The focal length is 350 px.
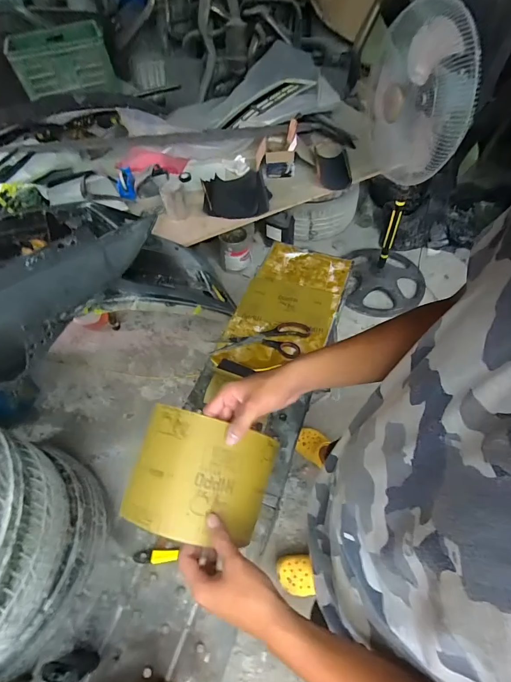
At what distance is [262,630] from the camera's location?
328 mm

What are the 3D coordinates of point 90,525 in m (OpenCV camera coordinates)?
(-0.494, 0.555, 1.055)

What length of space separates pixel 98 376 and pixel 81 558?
0.774 metres

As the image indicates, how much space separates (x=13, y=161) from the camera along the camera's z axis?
1.613 metres

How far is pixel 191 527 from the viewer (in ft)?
1.329

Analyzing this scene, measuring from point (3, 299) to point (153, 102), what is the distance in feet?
6.166

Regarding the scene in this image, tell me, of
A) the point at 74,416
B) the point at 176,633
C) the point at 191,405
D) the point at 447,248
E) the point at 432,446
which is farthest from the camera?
the point at 447,248

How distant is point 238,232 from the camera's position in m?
1.721

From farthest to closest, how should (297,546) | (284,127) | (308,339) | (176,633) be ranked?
(284,127) > (297,546) > (308,339) > (176,633)

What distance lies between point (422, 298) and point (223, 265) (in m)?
1.052

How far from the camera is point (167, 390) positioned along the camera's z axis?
1.537 m

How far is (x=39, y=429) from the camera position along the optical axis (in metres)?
1.452

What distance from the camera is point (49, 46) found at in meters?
1.756

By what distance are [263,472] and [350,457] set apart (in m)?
0.134

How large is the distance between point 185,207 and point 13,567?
50.73 inches

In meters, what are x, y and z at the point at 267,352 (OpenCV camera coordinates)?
(0.028, 0.028, 0.805)

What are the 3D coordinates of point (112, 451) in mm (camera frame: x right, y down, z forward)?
(-567, 441, 1392)

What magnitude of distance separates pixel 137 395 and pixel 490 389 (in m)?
1.480

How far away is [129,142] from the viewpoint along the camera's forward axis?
168.2 cm

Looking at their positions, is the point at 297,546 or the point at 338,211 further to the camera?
the point at 338,211

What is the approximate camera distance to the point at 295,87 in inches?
74.61

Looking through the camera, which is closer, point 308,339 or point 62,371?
point 308,339

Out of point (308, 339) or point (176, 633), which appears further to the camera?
point (308, 339)
